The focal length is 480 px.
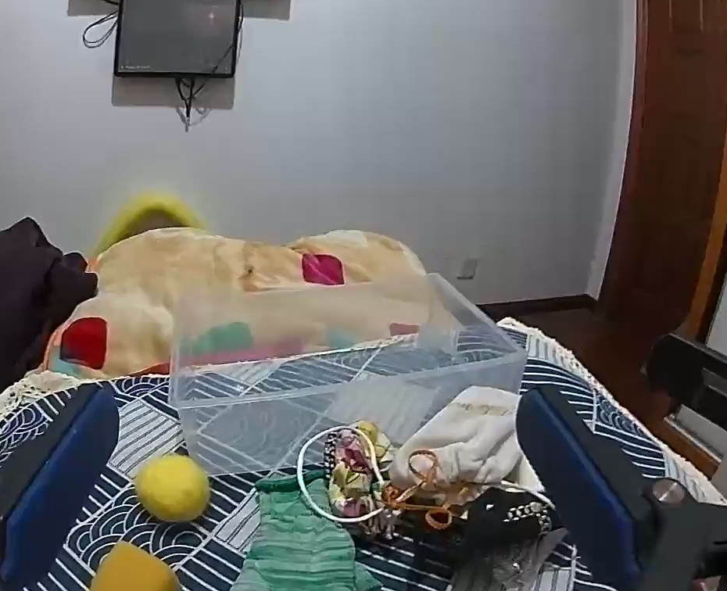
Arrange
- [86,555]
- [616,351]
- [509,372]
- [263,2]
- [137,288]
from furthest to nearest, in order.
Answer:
[616,351]
[263,2]
[137,288]
[509,372]
[86,555]

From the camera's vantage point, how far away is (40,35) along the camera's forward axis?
3.706 ft

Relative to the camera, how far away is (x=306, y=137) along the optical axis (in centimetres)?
161.8

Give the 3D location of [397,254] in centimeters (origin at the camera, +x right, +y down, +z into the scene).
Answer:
(7.4, -8.8, 103.9)

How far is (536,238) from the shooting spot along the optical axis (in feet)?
7.19

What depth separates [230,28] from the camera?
1.31 metres

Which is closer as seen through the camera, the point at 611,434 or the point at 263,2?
the point at 611,434

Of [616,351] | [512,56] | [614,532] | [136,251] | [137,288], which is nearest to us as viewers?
[614,532]

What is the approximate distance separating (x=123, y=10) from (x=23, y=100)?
1.491 feet

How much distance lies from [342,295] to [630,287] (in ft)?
7.25

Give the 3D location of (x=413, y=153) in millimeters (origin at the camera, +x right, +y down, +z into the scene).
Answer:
(197, -543, 1791)

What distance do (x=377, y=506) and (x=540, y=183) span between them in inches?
82.17

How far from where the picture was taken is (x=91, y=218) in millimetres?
1442

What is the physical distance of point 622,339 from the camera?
2.12 m

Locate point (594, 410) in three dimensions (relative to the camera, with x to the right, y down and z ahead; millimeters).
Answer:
(202, 103, 378)

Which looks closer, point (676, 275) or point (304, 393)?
point (304, 393)

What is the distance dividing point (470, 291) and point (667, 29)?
164.3cm

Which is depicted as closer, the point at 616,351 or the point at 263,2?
the point at 263,2

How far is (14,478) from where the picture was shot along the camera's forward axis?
0.07 m

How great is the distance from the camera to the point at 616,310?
227.7cm

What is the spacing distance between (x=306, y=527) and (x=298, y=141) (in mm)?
1530

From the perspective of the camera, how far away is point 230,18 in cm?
129.3

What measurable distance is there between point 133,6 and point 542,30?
5.470ft
